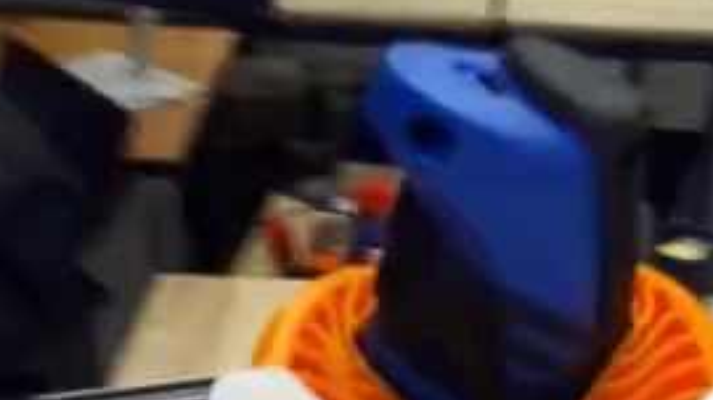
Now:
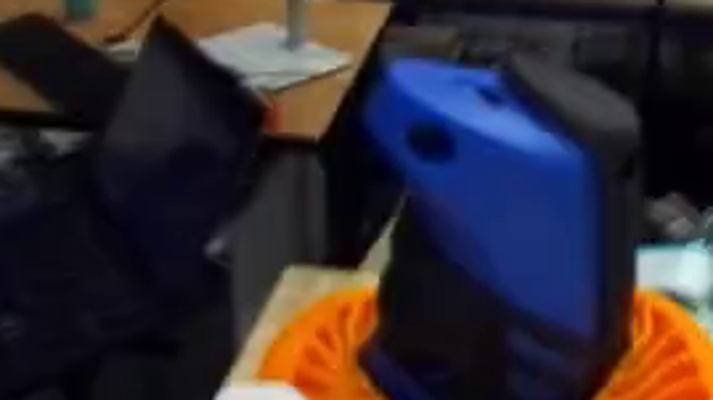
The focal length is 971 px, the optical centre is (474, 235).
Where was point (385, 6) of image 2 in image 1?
[228, 35]
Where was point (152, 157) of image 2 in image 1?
[16, 174]
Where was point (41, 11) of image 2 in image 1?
out of view
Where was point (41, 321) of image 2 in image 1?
out of view
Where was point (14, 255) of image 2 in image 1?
out of view
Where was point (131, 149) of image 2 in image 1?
out of view
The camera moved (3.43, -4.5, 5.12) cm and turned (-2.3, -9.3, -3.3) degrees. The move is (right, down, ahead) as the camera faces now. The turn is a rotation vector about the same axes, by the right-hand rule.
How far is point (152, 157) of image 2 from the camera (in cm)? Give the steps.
In image 1: (16, 174)
Lens distortion: small
Corrected for the turn = (16, 174) rotated by (2.3, 9.3, 3.3) degrees = (200, 119)
Parallax in x = 200 - 152 = 48 px
Pixels from centre = 200 - 474 = -274 px
Depth = (focal length · move right - pixels from centre · move ahead) / parallax = (971 · 3.43 - (-274) · 5.12) / 48 = (3330.53 - (-1402.88)) / 48 = 4733.41 / 48 = 98.6 cm
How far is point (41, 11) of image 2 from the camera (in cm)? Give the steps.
In image 1: out of view, so can't triangulate
Depth by eye ≈ 186.2 cm
